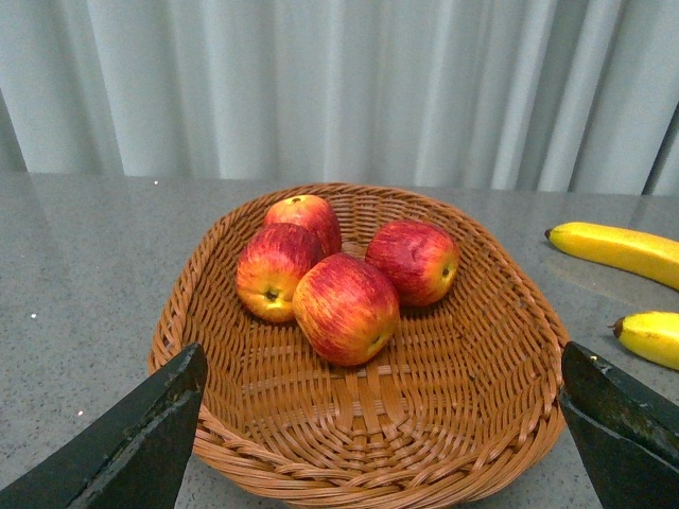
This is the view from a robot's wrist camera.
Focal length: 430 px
Considering the small banana at (x=642, y=253) and the apple at (x=345, y=302), the one nearest the gripper tips turns out to be the apple.
The lateral and vertical move bringing the gripper in line with the wicker basket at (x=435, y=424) is 4.8 centimeters to the right and 13.9 centimeters down.
The distance from the camera to the wicker basket is 24.9 centimeters.
